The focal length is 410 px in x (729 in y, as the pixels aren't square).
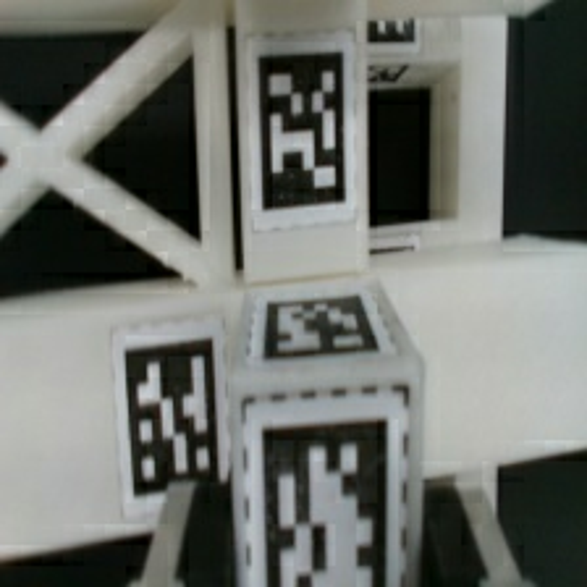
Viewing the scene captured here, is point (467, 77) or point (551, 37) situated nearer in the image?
point (467, 77)

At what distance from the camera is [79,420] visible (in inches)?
4.37

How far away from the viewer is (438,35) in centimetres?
16.3

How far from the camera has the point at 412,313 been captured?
11.8cm

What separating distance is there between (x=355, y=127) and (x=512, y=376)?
62mm

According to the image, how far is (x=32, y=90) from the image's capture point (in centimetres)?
17.7

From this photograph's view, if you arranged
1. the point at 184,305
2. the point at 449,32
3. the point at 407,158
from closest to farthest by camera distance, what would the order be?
the point at 184,305
the point at 449,32
the point at 407,158

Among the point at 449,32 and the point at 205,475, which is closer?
the point at 205,475

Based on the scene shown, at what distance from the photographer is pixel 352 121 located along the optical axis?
116mm

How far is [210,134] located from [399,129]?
105 millimetres

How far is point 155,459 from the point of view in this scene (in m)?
0.114

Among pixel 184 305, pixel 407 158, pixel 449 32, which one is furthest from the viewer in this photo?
pixel 407 158

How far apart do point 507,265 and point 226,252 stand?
81 millimetres

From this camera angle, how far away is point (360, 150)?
11.7 centimetres

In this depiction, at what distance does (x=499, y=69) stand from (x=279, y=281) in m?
0.112

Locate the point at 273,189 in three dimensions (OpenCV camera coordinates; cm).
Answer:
(-0.7, -1.6, 11.5)

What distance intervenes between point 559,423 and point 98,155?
0.595 ft

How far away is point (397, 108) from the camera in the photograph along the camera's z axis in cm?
19.2

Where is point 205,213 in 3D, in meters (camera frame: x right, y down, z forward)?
(-0.027, -0.012, 0.120)

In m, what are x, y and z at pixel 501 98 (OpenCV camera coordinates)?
(0.083, -0.044, 0.170)

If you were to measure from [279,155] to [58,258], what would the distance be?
0.122 metres

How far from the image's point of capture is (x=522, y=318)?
12.1cm

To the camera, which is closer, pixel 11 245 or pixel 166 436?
pixel 166 436
